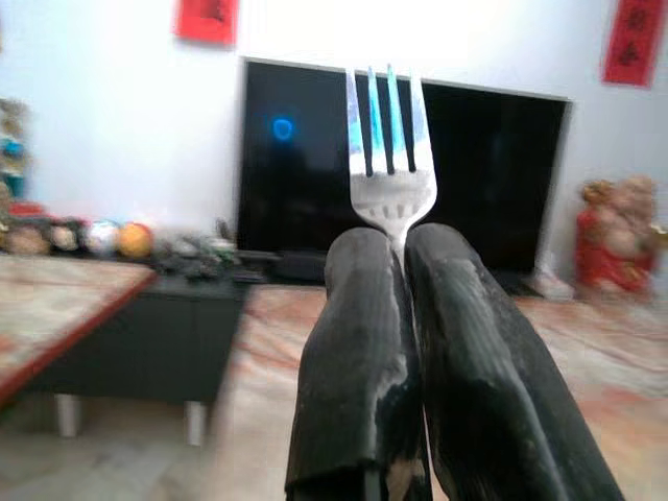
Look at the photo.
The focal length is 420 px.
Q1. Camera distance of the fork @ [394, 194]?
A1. 11.2 cm

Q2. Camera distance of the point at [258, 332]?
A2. 60.0 cm

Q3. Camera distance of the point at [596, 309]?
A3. 87.8 cm

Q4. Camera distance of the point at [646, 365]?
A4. 60.0 cm

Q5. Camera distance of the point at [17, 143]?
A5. 144.1 cm

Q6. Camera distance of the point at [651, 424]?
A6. 45.2 cm

